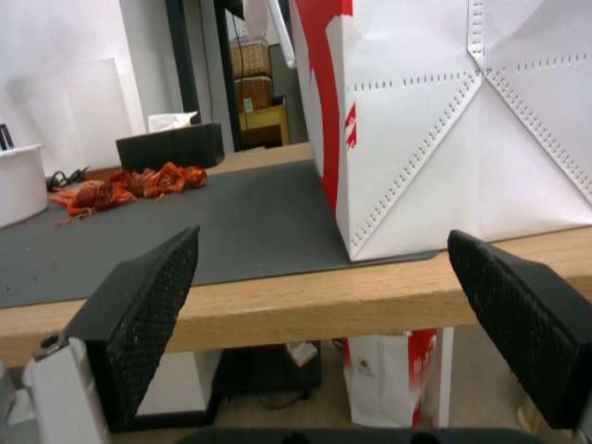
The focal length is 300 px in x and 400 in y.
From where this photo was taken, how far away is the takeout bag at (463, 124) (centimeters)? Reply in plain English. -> The camera is separated from the takeout bag at (463, 124) by 20.9 cm.
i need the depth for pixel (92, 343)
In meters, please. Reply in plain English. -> Measured from the camera, pixel (92, 343) is 0.066 m away.
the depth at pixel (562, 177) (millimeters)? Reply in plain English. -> The distance between the lens and pixel (562, 177) is 221 mm.
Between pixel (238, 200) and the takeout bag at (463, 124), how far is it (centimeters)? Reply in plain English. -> The actual distance between the takeout bag at (463, 124) and pixel (238, 200) is close to 31.2 cm.
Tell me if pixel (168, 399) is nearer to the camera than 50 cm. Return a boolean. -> false
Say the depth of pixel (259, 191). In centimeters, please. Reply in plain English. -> Pixel (259, 191) lies at roughly 46.9 cm from the camera.
